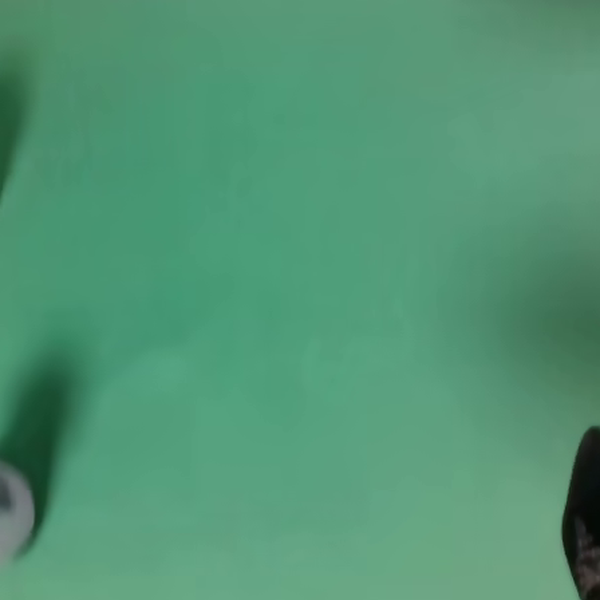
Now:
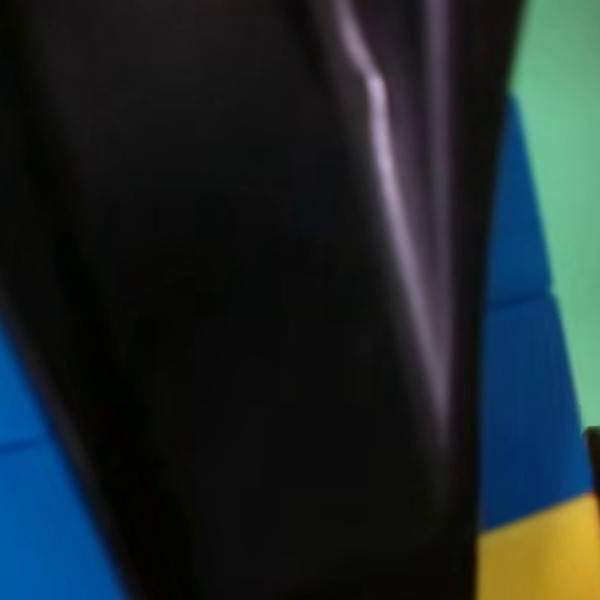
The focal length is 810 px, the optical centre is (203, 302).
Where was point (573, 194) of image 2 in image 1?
out of view
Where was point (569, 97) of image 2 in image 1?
out of view
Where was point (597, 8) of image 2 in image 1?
out of view
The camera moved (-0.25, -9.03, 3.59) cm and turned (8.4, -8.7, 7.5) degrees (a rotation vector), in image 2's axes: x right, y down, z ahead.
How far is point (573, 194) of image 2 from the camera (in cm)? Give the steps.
Same point in image 1: out of view, so can't triangulate
Depth ~ 32.2 cm
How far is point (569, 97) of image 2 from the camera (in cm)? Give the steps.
Same point in image 1: out of view, so can't triangulate
Depth ~ 33.6 cm
